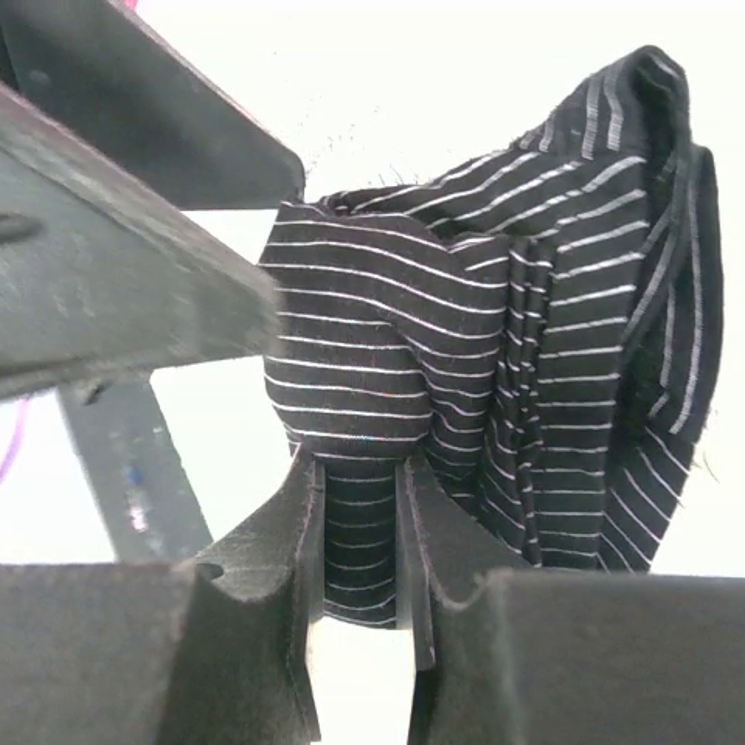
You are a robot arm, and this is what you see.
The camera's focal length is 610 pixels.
**Would the tool's pointing direction hit within 0.99 in of the striped cloth at (508, 317)?**
no

